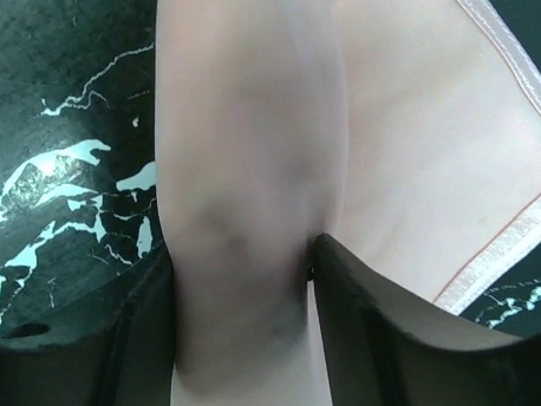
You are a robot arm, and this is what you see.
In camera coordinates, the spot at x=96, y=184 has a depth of 0.139 m.
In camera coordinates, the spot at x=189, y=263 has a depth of 0.124 m.
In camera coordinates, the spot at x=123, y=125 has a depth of 0.135 m.
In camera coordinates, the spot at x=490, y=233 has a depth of 0.183 m.
